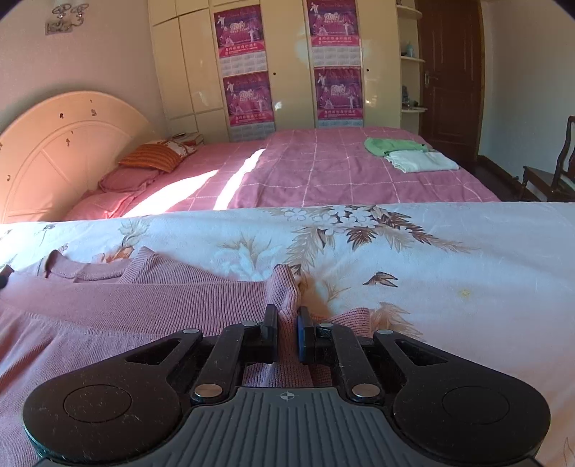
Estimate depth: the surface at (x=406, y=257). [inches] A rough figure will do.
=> That's 7 in.
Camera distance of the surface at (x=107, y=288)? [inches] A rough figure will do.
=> It's about 8 in away.
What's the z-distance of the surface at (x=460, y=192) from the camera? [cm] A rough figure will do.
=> 77 cm or so.
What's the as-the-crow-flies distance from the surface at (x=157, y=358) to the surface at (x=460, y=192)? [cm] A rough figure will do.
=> 96 cm or so.
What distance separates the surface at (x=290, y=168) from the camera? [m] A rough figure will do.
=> 1.04 m.
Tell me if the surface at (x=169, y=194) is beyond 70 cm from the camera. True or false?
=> true
